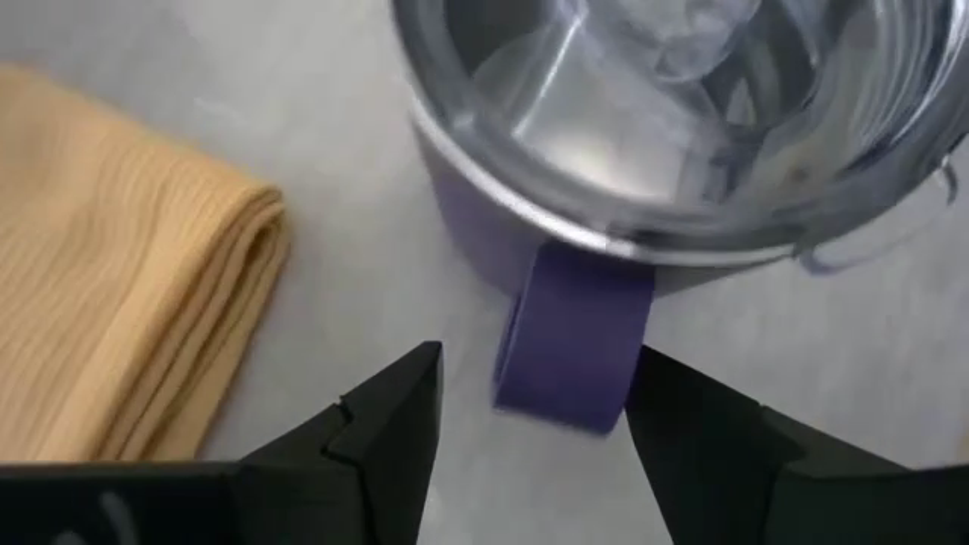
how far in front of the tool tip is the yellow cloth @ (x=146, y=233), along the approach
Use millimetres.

48

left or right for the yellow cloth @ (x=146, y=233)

left

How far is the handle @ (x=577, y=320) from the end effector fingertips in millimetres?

26

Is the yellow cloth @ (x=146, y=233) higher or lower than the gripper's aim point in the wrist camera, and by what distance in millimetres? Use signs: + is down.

-17

